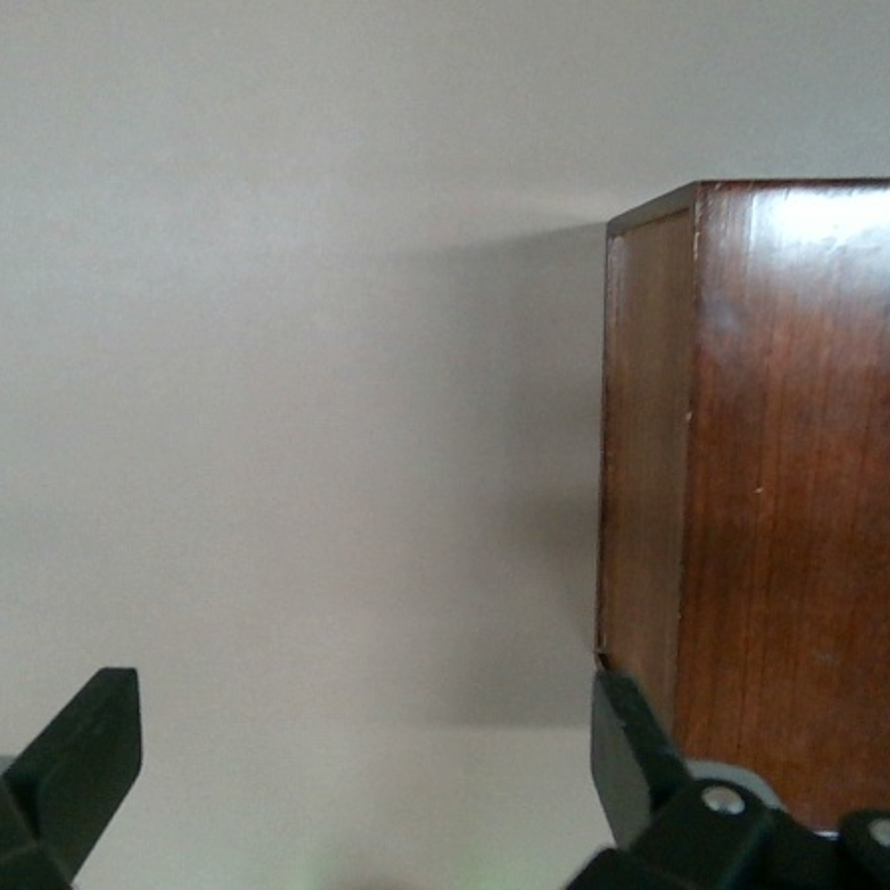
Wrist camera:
Prompt: Looking at this frame, how far are the fingertips from the wooden box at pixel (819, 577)? No need to be exact.
Response: 12 inches

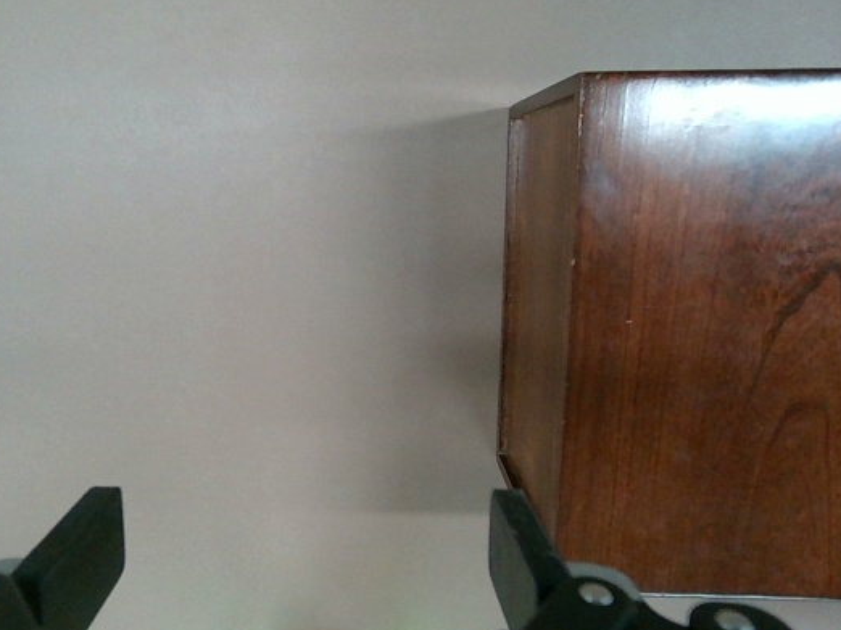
Prompt: Looking at this frame, how far are the fingertips from the wooden box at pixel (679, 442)? No need to be exact.
Response: 13 inches

